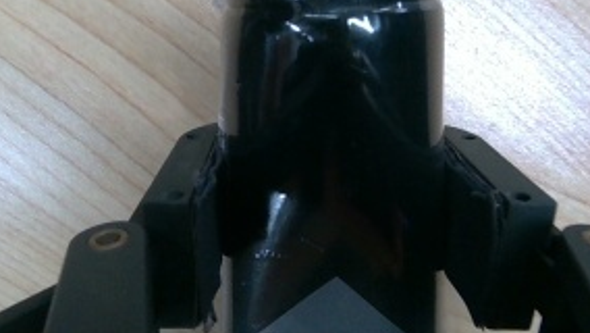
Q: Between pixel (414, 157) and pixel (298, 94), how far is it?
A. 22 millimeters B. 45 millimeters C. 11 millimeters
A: A
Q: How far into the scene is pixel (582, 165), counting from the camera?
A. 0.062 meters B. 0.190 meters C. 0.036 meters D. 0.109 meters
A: D
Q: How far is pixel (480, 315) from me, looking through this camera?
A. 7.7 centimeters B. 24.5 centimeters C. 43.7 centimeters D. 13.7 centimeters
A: A
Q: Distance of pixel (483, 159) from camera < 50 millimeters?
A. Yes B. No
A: B
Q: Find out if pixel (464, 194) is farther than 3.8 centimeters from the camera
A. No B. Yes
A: B
